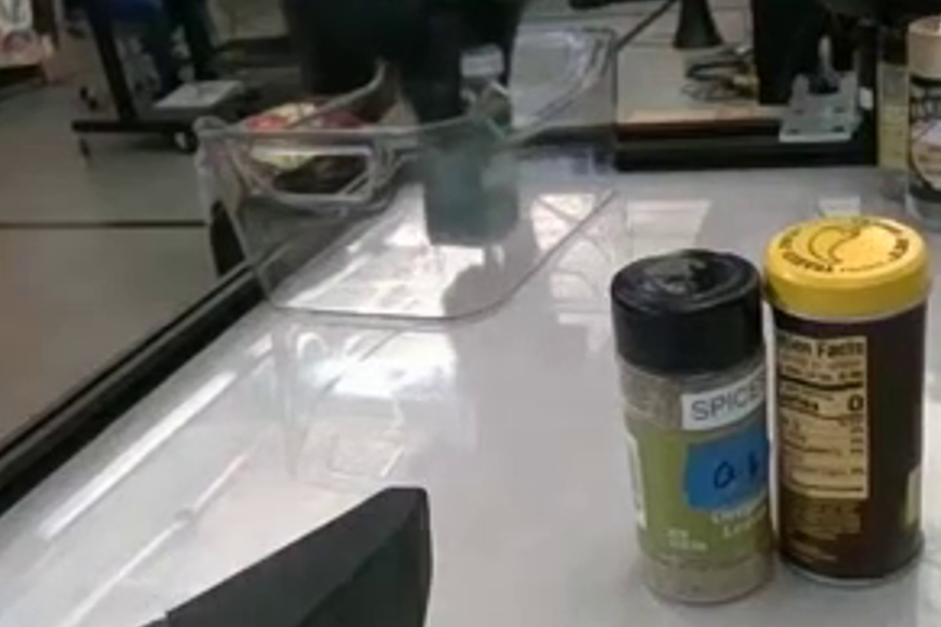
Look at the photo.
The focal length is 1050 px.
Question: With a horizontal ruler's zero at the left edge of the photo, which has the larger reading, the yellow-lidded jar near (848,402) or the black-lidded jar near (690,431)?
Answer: the yellow-lidded jar

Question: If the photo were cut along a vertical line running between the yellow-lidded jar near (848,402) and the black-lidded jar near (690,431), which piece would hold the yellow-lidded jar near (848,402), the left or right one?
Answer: right

